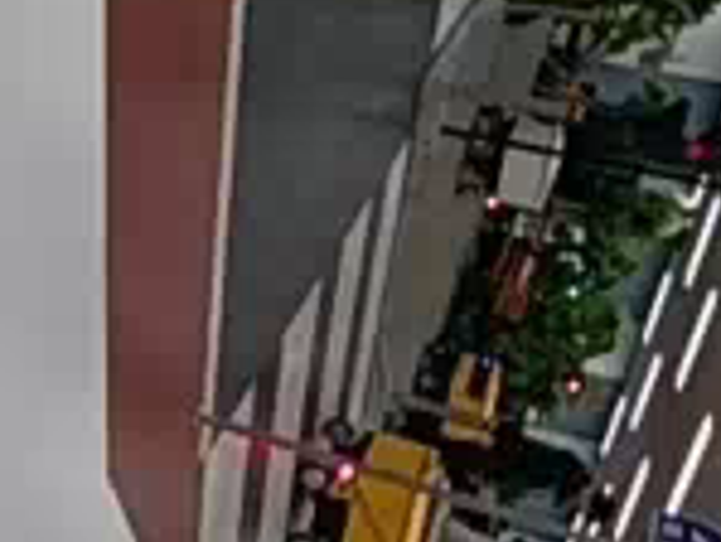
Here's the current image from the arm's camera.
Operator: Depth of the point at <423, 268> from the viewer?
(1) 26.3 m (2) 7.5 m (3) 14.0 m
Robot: (2) 7.5 m
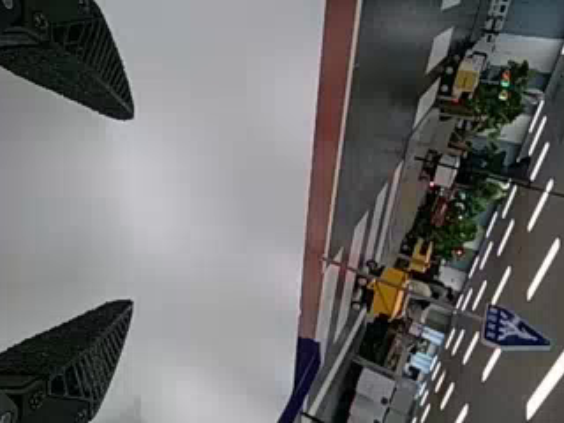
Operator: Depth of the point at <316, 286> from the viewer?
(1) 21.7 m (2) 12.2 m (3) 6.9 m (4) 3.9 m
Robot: (4) 3.9 m
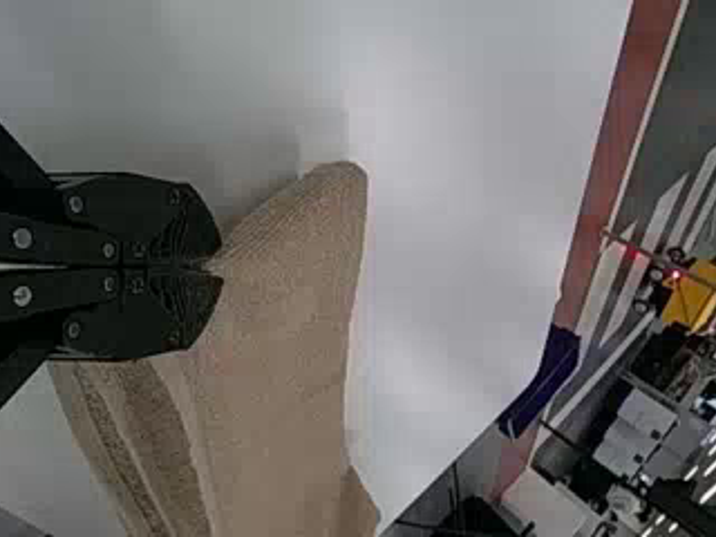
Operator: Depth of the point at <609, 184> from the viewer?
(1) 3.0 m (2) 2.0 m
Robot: (1) 3.0 m
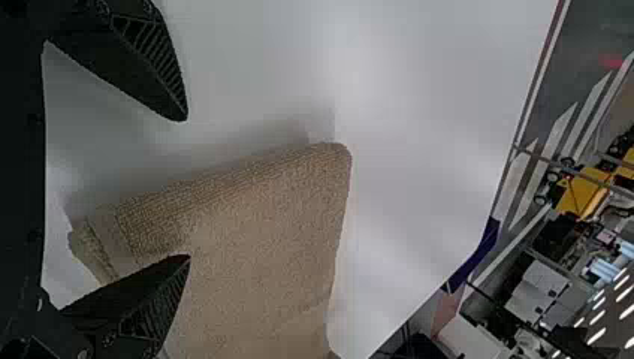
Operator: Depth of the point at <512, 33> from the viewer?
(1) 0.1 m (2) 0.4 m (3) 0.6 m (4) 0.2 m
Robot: (2) 0.4 m
